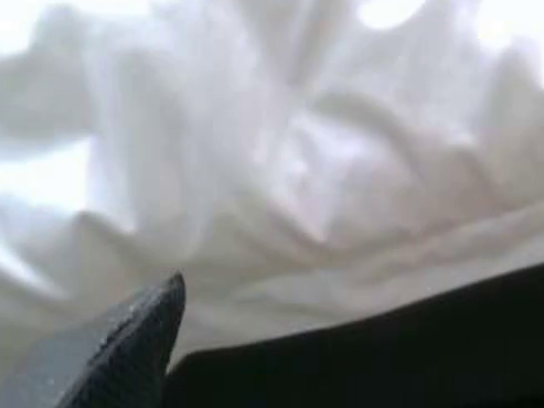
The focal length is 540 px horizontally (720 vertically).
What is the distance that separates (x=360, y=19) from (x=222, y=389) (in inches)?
8.87

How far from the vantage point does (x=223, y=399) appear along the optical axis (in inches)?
15.72

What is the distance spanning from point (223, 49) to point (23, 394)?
0.20 metres

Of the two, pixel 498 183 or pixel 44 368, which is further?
pixel 498 183

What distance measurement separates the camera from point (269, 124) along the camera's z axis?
0.28 metres

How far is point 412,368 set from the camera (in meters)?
0.39

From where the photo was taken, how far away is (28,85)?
27.0 cm

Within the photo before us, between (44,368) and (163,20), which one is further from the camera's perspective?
(163,20)

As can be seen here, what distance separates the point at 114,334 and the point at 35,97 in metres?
0.20

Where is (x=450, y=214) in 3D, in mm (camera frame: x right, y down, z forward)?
(106, 4, 308)

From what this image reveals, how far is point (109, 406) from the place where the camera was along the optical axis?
0.10 metres

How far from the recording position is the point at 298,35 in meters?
0.27

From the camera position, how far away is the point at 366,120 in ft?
0.93

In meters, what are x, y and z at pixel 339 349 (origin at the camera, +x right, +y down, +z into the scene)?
(0.049, 0.078, 0.381)

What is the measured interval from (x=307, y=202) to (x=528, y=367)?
0.25 metres

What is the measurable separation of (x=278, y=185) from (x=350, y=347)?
0.451 ft

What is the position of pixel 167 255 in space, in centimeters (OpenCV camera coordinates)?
(-5.4, 2.1, 29.6)

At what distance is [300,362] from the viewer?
0.39 metres

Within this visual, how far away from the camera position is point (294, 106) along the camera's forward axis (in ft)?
0.91

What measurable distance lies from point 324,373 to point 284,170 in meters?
0.15
